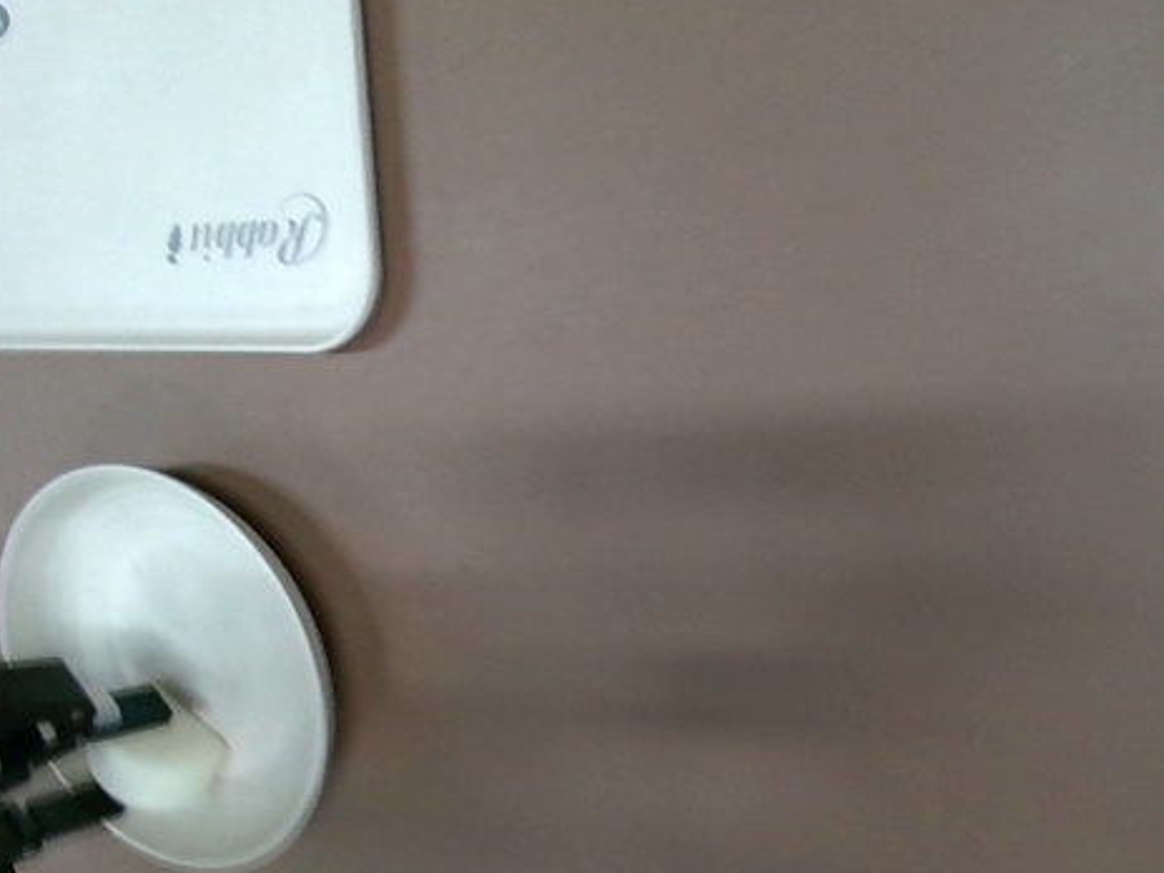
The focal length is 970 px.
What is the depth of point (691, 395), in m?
0.351
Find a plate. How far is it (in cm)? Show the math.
Position in the image: (134, 578)
Edges: (63, 478), (287, 844)
Apparent span = √((287 - 63)² + (844 - 478)²) = 429 px
True span ≈ 19.5 cm
Depth = focal length × true span / apparent span = 970 × 19.5 / 429 = 44.1 cm
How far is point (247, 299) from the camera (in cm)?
40.4
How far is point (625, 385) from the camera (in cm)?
35.9
